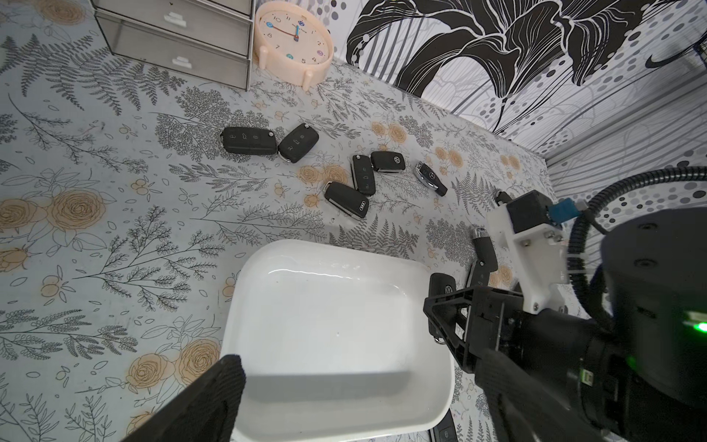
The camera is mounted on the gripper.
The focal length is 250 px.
- How far must the end effector move forward until its tips are level with the black flip car key @ <362, 168>? Tell me briefly.
- Roughly 32.4 centimeters.
- distance left right from fingers to the black flip car key @ <362, 168>? Tell me briefly.
- Estimate: 0.8 centimeters to the right.
